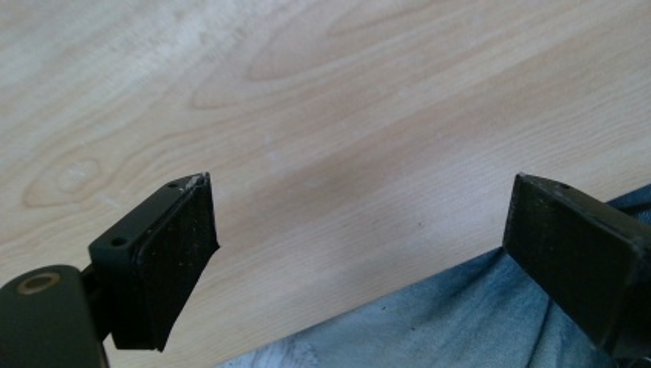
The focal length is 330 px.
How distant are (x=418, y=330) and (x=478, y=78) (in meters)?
0.18

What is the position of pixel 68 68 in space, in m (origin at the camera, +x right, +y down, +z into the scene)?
(-0.111, -0.050, 0.143)

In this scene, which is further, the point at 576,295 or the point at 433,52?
the point at 433,52

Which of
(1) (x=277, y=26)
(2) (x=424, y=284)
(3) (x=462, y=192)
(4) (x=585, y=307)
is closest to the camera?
(4) (x=585, y=307)

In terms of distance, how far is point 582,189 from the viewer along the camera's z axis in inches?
6.20

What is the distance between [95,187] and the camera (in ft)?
0.52

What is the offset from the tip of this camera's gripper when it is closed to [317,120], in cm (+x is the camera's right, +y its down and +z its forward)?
(-1.3, -3.6, 3.6)

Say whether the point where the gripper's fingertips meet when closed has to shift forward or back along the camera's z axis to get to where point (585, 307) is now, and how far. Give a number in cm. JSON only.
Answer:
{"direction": "back", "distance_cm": 4.1}

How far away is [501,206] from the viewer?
161mm

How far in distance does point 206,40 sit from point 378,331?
218 millimetres

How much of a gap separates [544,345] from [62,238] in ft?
1.04

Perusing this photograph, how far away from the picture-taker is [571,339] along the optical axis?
0.24 meters

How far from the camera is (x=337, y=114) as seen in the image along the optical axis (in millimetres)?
148

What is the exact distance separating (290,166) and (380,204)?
0.05 m

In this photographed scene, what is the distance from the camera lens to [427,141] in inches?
5.97

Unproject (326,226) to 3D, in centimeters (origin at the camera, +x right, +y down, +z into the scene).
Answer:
(0.0, 2.0, 16.3)

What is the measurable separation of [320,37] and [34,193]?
154 millimetres

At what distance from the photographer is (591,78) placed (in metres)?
0.14

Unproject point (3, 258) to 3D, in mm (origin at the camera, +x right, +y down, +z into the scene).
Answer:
(-163, 38, 168)

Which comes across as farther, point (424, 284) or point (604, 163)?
point (424, 284)

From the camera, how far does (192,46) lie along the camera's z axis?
5.52 inches

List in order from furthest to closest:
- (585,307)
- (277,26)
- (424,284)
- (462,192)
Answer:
(424,284), (462,192), (277,26), (585,307)

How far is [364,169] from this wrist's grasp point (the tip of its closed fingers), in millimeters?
45

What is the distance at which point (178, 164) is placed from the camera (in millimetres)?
155

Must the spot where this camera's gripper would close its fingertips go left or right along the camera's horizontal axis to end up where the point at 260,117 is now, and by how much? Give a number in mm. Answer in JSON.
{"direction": "left", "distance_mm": 39}

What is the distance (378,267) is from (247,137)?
91 mm

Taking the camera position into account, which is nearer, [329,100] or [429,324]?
[329,100]
